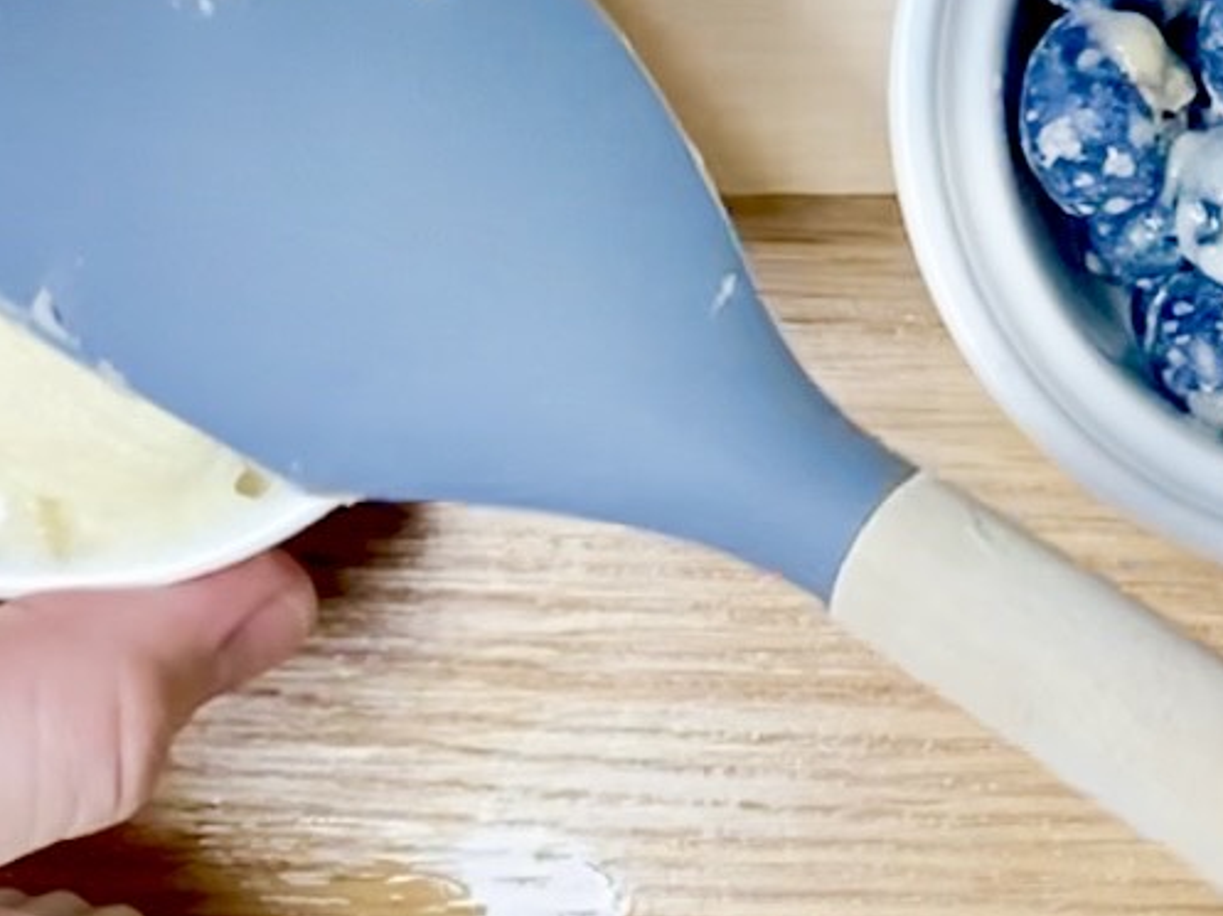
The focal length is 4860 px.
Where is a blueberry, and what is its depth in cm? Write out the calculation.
Pixel: (1101, 112)
Edge pixels: (1088, 215), (1111, 16)
Size in the image = sqrt((1111 - 1088)**2 + (215 - 16)**2) = 200 px
True size ~ 1.8 cm
Depth = focal length * true size / size in the image = 4860 * 1.8 / 200 = 43.7 cm
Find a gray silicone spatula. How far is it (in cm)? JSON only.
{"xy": [419, 237], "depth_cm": 41.2}
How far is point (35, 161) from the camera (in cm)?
41.5
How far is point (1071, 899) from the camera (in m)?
0.468
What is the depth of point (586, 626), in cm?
46.7
